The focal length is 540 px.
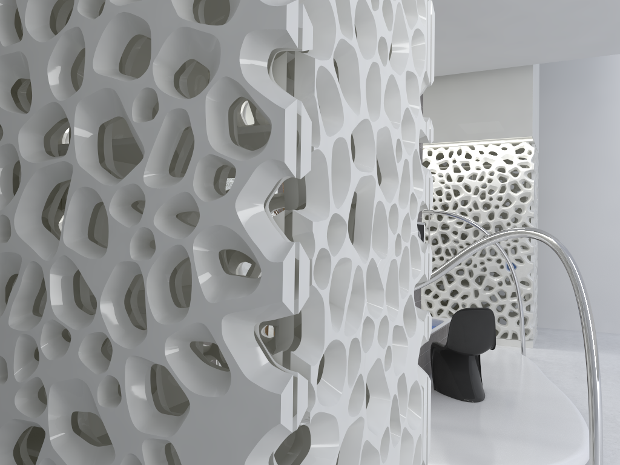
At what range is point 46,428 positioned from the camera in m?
1.33

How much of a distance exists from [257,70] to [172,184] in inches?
12.3

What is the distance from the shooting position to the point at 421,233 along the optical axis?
5.03 metres

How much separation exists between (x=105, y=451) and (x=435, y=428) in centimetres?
326

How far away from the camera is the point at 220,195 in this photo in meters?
1.17

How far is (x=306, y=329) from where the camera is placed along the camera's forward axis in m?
1.23

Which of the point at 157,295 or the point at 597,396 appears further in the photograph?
the point at 597,396

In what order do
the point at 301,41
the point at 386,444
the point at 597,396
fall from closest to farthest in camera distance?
the point at 301,41, the point at 386,444, the point at 597,396

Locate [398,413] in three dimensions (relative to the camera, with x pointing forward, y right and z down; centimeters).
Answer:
(177, 29, 59)

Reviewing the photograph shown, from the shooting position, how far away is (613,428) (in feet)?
14.9

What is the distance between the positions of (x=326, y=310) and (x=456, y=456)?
2812mm

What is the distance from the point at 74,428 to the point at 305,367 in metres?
0.71

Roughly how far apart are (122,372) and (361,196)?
78cm

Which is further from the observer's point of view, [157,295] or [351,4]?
[351,4]

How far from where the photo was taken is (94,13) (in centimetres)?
134

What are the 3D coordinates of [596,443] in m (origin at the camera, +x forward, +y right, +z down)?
(2.60, 1.39, 1.02)

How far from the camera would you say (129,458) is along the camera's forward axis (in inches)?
48.4

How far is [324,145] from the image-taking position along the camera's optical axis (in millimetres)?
1221

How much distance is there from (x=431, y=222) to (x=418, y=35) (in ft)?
22.8

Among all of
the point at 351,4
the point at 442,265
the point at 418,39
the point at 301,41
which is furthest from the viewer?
the point at 442,265

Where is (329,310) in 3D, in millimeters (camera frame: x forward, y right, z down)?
(1251, 46, 183)

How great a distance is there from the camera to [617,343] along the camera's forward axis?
28.0ft

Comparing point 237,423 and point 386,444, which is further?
point 386,444
